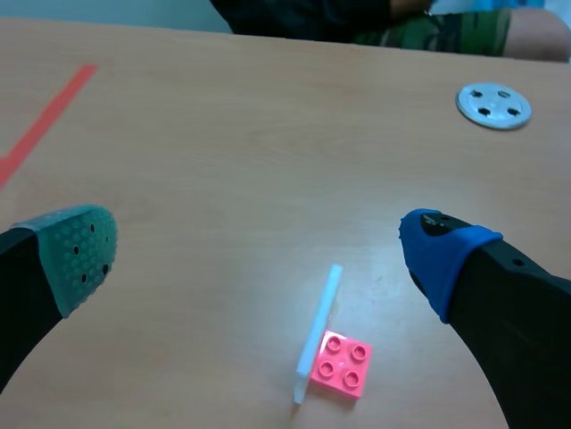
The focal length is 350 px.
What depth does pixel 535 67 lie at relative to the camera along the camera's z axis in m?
0.44

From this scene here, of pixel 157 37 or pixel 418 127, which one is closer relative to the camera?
pixel 418 127

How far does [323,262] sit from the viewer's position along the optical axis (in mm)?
281

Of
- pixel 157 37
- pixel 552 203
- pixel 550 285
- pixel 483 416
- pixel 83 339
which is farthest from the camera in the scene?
pixel 157 37

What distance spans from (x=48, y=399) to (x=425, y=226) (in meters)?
0.26

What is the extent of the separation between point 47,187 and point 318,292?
0.878ft

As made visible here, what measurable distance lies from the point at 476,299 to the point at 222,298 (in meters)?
0.21

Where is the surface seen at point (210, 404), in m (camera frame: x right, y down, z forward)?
(-0.052, 0.123, 0.223)

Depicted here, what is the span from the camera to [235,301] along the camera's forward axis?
0.26 meters

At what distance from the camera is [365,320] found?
0.836 feet

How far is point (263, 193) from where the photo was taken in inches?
12.61

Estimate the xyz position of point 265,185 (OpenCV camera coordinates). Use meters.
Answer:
(-0.024, -0.025, 0.325)

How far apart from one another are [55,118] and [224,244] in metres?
0.25

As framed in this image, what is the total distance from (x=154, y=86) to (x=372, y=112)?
10.01 inches

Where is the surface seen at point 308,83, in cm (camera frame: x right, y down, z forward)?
(2.0, -15.3, 41.4)

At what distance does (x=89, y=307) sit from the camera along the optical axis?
257 mm

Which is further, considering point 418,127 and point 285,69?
point 285,69

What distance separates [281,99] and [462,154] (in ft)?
0.66

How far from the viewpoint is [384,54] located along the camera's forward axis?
45.0cm

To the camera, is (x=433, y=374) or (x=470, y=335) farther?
(x=433, y=374)

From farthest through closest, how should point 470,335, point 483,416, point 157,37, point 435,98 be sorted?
point 157,37, point 435,98, point 483,416, point 470,335

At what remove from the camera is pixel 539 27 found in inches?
22.04

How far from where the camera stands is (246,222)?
30.2 centimetres
